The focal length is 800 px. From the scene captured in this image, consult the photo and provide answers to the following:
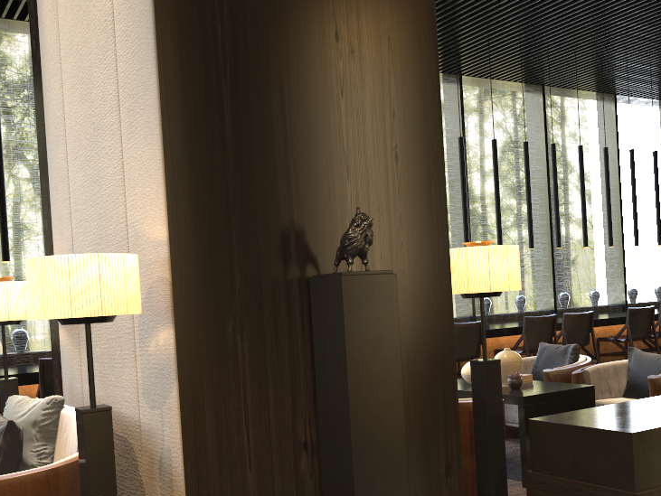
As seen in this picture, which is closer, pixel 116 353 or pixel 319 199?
pixel 319 199

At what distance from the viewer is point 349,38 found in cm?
331

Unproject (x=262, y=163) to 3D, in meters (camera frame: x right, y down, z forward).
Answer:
(-0.25, -0.32, 3.06)

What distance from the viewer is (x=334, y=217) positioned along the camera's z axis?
10.5 ft

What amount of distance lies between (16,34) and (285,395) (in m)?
6.18

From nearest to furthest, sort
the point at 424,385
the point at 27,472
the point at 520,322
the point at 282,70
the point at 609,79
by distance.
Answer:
the point at 27,472 < the point at 282,70 < the point at 424,385 < the point at 520,322 < the point at 609,79

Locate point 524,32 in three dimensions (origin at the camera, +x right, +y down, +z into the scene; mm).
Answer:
(2148, -2386, 9049)

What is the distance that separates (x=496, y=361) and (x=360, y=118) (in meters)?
1.29

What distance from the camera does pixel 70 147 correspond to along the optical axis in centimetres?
415

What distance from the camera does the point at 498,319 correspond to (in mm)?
10697

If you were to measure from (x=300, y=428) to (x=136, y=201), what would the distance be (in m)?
1.11

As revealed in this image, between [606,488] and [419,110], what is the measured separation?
176cm

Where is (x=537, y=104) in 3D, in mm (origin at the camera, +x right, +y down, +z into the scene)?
(2924, -2020, 11429)

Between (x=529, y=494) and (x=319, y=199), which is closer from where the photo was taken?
(x=319, y=199)

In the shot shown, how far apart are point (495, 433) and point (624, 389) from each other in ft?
6.65

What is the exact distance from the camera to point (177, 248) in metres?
2.86

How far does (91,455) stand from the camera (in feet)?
8.93

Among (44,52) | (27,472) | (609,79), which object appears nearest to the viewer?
(27,472)

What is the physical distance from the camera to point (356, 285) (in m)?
2.89

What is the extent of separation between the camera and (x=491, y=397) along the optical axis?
3.65 metres

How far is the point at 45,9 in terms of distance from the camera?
4488 mm

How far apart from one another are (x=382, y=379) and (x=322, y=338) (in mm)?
278

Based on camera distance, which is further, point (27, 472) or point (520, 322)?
point (520, 322)
